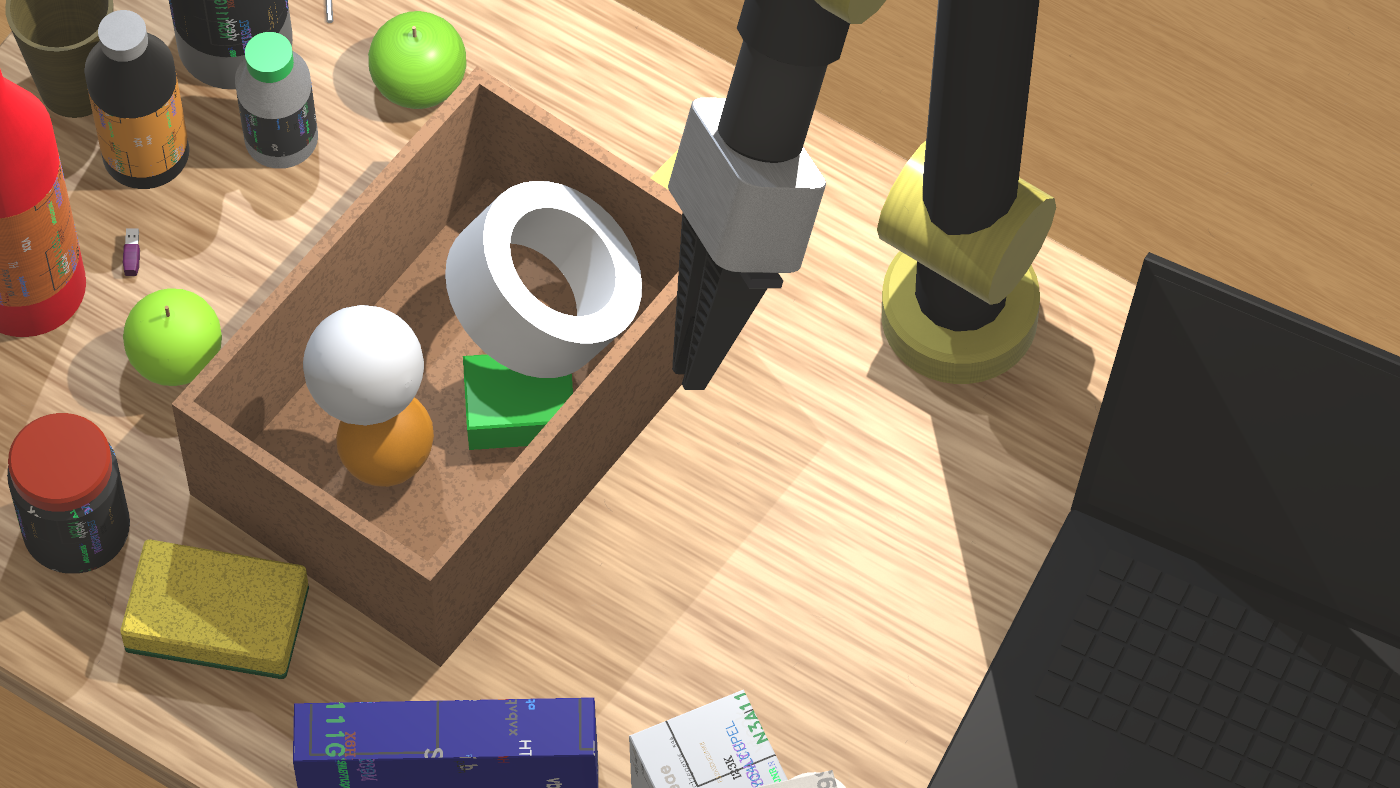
The box located at x=447, y=744 is at a depth of 3.13 m.
In this image, the depth of the sponge located at x=215, y=609 is roughly 3.24 m.
Measured point to point, the spot at pixel x=917, y=143 and the ball located at x=363, y=365 are 1.27 m apart.
The estimated depth of the ball located at x=363, y=365 from the camera is 3.21 m.
The spot at pixel x=205, y=616 sits 3.24 m from the camera.
As far as I can tell, the spot at pixel x=427, y=334 is 3.36 m from the camera.
The spot at pixel x=910, y=234 sits 3.24 m from the camera.
